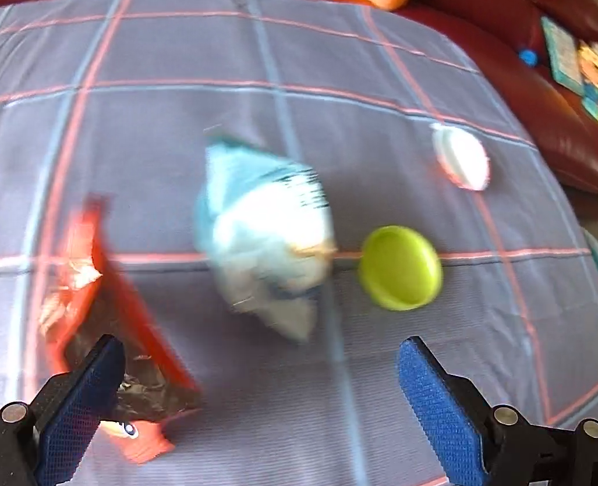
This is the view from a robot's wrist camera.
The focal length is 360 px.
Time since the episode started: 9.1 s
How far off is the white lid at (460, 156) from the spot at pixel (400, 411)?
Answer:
The distance is about 8.9 inches.
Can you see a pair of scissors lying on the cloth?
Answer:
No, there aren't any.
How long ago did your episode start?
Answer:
9.1 s
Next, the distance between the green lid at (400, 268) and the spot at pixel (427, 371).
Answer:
Somewhere around 5.6 inches.
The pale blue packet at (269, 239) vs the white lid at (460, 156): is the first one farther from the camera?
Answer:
No.
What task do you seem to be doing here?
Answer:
Picking up small items from a cloth-covered surface
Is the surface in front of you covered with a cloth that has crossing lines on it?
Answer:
Yes, it is.
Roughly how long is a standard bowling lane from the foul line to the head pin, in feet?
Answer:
About 60 feet
